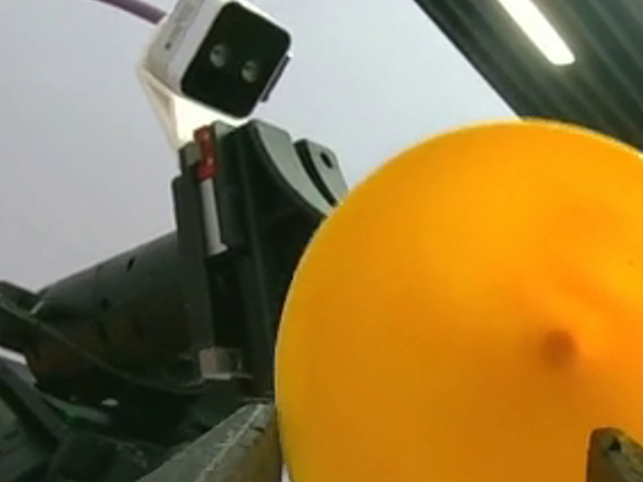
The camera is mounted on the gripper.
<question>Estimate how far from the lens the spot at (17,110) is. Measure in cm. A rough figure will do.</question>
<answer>About 78 cm from the camera.</answer>
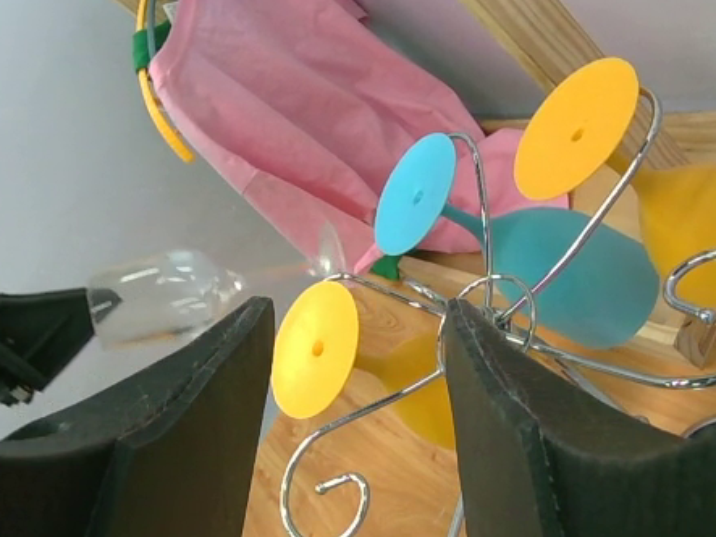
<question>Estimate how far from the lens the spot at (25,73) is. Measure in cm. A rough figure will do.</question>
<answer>About 79 cm from the camera.</answer>
